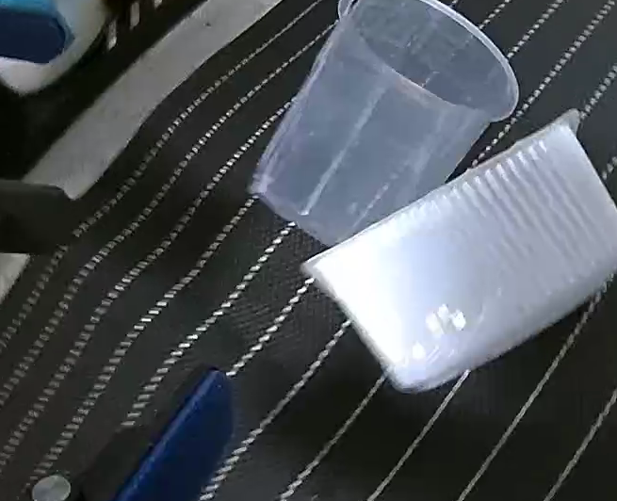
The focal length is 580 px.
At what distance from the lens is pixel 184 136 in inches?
10.04

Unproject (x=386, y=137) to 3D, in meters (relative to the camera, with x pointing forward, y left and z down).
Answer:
(0.151, -0.020, -0.030)

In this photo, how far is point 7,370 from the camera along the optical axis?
0.232 metres

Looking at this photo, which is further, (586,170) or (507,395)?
(507,395)

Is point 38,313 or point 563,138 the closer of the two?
point 563,138

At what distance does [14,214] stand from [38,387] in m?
0.113

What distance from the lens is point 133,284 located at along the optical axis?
227mm

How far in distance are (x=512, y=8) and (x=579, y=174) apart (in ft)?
0.426

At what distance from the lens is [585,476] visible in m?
0.144

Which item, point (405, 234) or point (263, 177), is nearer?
point (405, 234)

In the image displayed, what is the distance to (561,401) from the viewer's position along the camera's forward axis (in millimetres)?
155

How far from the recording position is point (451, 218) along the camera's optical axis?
0.444 ft

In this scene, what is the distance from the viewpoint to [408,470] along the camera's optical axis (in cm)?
16.3

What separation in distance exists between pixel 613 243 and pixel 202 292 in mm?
143

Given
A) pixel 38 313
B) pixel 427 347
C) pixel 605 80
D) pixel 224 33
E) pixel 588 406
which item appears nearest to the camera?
pixel 427 347

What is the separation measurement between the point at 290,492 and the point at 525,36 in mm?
198

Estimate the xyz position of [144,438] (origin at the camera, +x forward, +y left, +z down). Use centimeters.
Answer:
(9.0, 2.8, 3.0)

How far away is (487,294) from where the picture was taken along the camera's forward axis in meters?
0.130

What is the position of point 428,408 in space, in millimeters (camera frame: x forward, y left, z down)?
(169, -34, 48)

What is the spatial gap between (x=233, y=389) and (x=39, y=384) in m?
0.095

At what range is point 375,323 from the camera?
0.443ft

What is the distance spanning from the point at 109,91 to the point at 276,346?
0.584ft

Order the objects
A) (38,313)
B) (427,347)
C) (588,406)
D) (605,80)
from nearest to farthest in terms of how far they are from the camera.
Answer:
(427,347) → (588,406) → (605,80) → (38,313)
